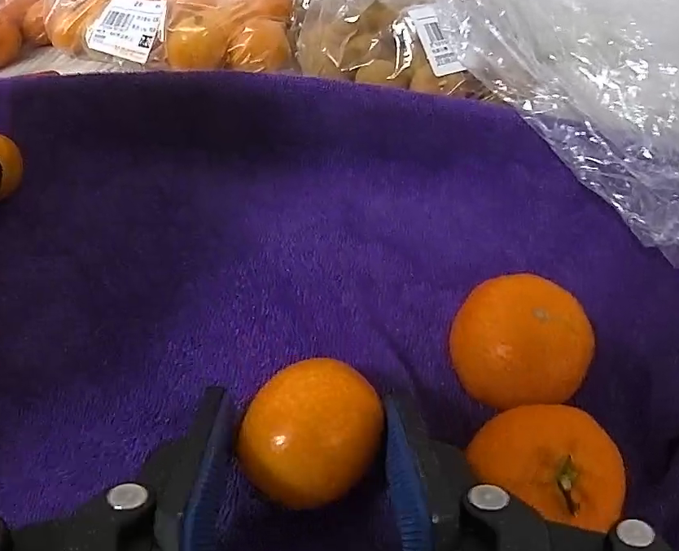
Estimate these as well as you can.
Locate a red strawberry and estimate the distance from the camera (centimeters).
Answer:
I can't spot any red strawberry.
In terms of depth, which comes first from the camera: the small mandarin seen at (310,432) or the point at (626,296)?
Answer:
the small mandarin seen at (310,432)
